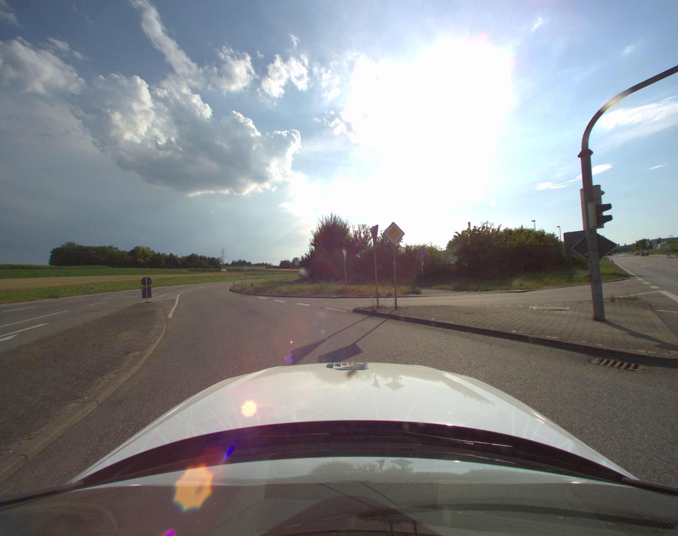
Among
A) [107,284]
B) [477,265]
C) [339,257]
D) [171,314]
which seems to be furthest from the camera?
[107,284]

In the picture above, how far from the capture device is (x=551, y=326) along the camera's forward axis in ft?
19.1

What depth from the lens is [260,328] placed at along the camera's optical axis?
24.7ft

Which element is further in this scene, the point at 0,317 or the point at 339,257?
the point at 339,257

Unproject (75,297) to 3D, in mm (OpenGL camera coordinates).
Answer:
(-29070, -3321, -27529)

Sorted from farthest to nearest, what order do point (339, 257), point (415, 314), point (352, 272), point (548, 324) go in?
point (339, 257) > point (352, 272) > point (415, 314) > point (548, 324)

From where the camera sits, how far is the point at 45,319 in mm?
12385

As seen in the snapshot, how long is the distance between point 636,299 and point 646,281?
1074 cm

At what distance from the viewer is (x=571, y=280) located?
64.0ft

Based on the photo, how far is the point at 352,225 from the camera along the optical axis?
31863 millimetres

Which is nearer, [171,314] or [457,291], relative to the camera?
[171,314]

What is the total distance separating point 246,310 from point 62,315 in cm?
1076

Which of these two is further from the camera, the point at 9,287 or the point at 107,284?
the point at 107,284

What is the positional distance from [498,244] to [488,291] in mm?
9470

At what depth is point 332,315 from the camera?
9.12 m

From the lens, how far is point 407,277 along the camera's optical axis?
2483 centimetres

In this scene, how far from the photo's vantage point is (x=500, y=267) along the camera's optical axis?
79.6ft

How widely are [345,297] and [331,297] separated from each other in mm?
1030

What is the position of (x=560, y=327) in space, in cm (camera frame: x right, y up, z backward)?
(487, -135, -571)

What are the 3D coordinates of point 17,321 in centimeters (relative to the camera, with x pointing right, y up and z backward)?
(-1519, -253, -1182)

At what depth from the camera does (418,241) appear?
27261mm

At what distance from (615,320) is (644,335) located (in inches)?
61.3

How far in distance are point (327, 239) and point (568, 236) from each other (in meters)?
27.5
